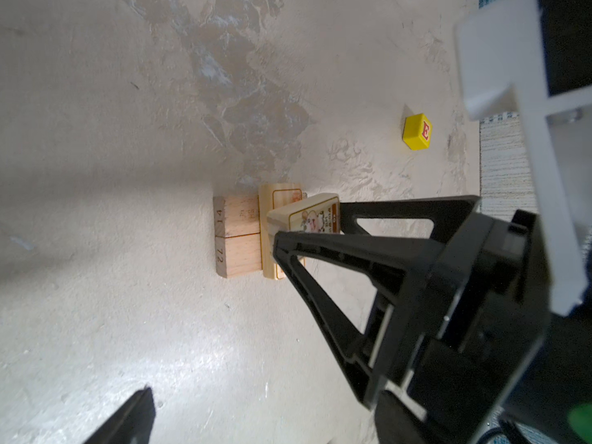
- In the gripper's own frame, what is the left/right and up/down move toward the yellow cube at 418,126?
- 7.2 inches to the right, then 1.4 inches up
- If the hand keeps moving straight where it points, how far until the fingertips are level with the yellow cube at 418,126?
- 10.6 inches
